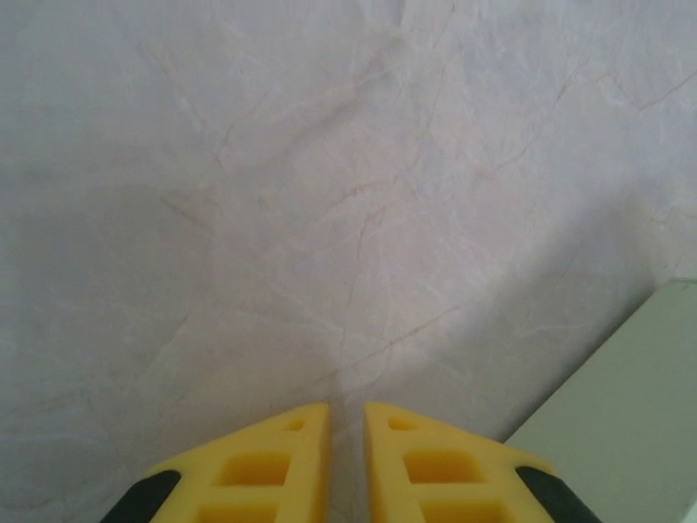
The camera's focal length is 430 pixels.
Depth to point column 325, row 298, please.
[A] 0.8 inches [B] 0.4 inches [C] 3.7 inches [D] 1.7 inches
C

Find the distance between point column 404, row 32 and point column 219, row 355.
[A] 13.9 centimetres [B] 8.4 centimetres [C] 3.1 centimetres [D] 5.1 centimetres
B

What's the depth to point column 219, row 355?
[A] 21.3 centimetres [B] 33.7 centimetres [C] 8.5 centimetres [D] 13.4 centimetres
C

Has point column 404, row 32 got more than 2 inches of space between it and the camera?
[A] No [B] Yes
B

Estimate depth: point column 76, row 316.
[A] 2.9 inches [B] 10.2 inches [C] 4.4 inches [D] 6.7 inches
A

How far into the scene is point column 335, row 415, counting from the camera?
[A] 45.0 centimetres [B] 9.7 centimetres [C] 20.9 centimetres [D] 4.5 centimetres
B

